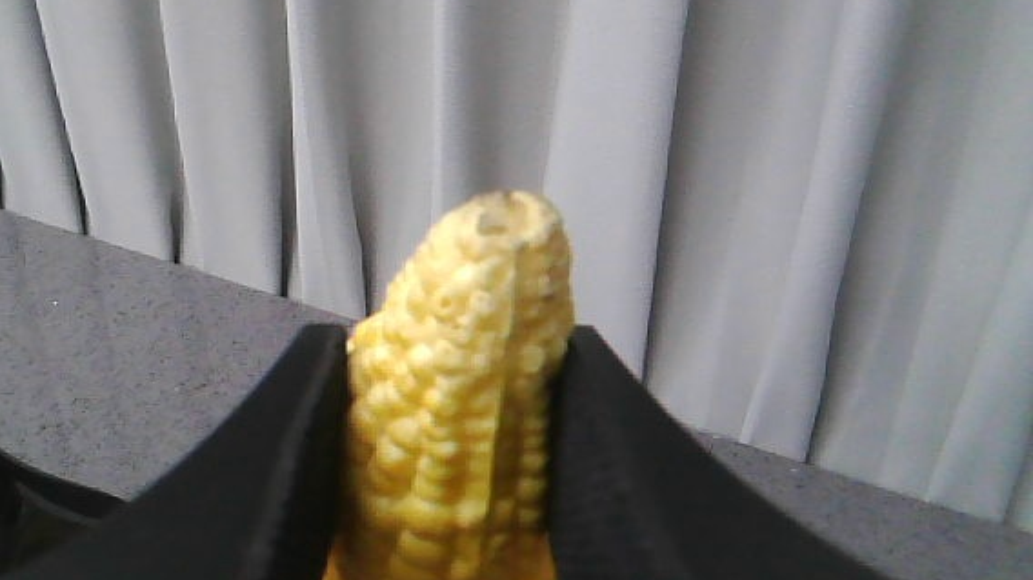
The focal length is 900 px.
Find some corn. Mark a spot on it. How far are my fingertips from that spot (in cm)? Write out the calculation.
Where the fingertips would meet: at (452, 391), depth ≈ 12.0 cm
Corn: at (441, 544), depth ≈ 8.8 cm
Forward = object depth - fingertip depth = 8.8 - 12.0 = -3.2 cm
Right of the fingertips ≈ -0.1 cm
Down from the fingertips ≈ 0.7 cm
Straight-line distance = √(forward² + right² + down²) = √((-3.2)² + (-0.1)² + 0.7²) = 3.3 cm
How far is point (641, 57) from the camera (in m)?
0.598
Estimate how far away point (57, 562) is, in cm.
6.5
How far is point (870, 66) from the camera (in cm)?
54.8
